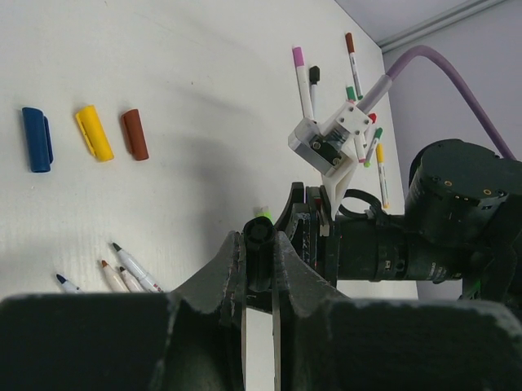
The estimated length of the yellow cap near (87, 118) is 4cm.
The distance of the yellow cap near (87, 118) from the pen near (145, 280) is about 13cm.
The range from the camera to the dark red cap near (136, 146) is 26cm.
